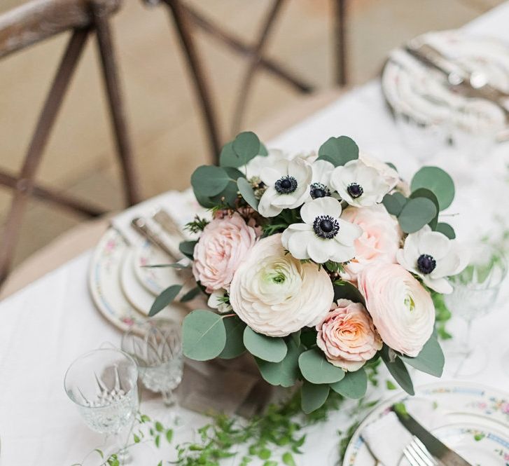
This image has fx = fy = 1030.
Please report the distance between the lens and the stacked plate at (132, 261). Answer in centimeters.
Approximately 130.6 centimeters.
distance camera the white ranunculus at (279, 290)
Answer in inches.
The white ranunculus at (279, 290) sits about 39.1 inches away.
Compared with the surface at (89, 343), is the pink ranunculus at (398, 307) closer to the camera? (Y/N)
Y
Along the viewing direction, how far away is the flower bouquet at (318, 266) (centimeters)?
Maybe 101.7 centimeters.
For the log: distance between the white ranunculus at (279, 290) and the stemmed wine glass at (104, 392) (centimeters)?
Estimated: 26.8 centimeters.
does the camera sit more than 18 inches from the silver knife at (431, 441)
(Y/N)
Y
